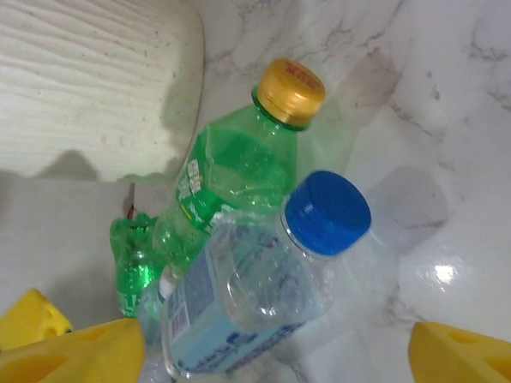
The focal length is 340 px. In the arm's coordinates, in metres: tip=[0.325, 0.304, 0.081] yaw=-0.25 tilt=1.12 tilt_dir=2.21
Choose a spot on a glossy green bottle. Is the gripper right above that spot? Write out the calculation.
Glossy green bottle: at (232, 171)
Going straight down, the gripper lands at: (423, 320)
Offset right in the image ≈ -0.064 m
Offset up in the image ≈ 0.065 m
Image right, in the arm's axes = (cos(yaw), sin(yaw)) = (cos(-0.25), sin(-0.25)) = (0.969, -0.247)
Image up, in the arm's axes = (-sin(yaw), cos(yaw)) = (0.247, 0.969)
Move = offset right · image right + offset up · image up = -0.064 · (0.969, -0.247) + 0.065 · (0.247, 0.969) = (-0.046, 0.079) m
Goal = tip + move = (0.325, 0.304) + (-0.046, 0.079) = (0.279, 0.383) m
Distance to move = √((-0.046)² + 0.079²) = 0.091 m
Lined up (within 0.02 m)? 0.091 ≥ 0.02, so no
